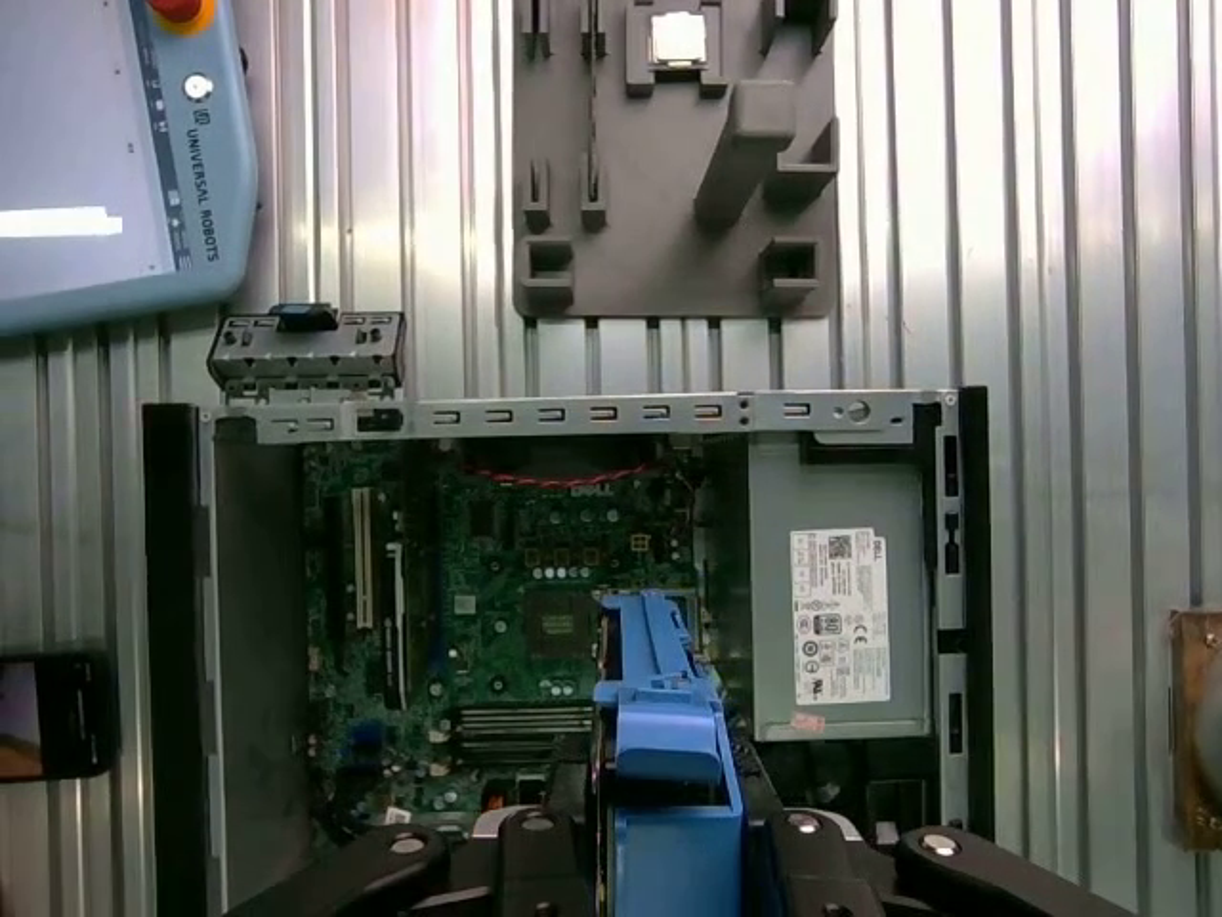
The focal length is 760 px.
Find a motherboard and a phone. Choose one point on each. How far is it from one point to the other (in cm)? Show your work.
Motherboard: at (461, 572), depth ≈ 47.1 cm
Phone: at (58, 698), depth ≈ 47.1 cm
Gap across the image ≈ 26.8 cm
Depth gap = 47.1 - 47.1 = 0.0 cm
Distance = sqrt(gap across the image^2 + depth gap^2) = sqrt(26.8^2 + 0.0^2) = 26.8 cm
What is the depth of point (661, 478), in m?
0.473
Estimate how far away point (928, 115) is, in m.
0.493
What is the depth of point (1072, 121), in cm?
49.5
